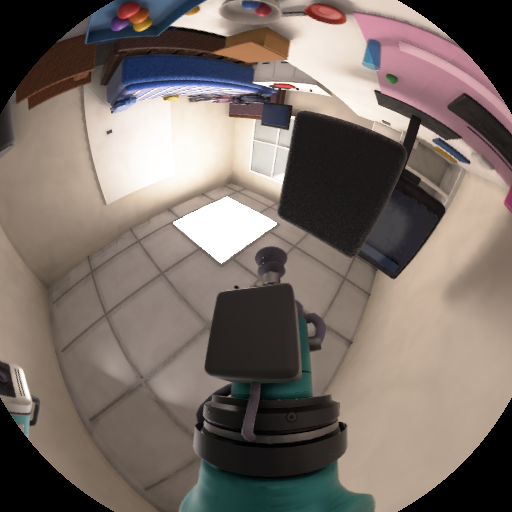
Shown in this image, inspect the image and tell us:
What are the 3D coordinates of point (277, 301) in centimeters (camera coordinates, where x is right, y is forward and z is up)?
(0.8, 6.0, -1.6)

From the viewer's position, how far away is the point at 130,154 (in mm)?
1760

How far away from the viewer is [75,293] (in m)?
1.489

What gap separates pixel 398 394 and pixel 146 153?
350.6cm

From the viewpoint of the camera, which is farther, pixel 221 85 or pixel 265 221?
pixel 265 221

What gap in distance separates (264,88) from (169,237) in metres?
2.552

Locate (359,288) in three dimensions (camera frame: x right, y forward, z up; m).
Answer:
(1.395, 2.068, -0.438)

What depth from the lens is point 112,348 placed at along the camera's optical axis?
121.6 cm

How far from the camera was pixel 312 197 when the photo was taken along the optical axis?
29.60 inches

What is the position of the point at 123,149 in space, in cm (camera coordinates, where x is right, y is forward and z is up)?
(-182.7, 162.7, 146.9)

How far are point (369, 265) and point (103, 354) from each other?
12.222ft

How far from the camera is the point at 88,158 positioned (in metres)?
1.288

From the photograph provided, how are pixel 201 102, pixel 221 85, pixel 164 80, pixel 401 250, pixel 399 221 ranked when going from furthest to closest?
1. pixel 201 102
2. pixel 221 85
3. pixel 164 80
4. pixel 401 250
5. pixel 399 221

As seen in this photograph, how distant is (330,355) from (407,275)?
1077mm

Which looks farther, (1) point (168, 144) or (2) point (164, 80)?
(1) point (168, 144)

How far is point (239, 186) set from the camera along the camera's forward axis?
3.763 meters

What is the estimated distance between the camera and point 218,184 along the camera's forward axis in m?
3.574

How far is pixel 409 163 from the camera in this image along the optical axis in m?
1.061

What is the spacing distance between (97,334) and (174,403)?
1.159m

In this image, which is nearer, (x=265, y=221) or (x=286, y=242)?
(x=286, y=242)

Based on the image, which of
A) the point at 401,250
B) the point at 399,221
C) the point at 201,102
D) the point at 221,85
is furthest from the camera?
the point at 201,102

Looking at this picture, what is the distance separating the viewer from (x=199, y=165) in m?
2.903

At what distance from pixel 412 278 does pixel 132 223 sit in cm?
373.3
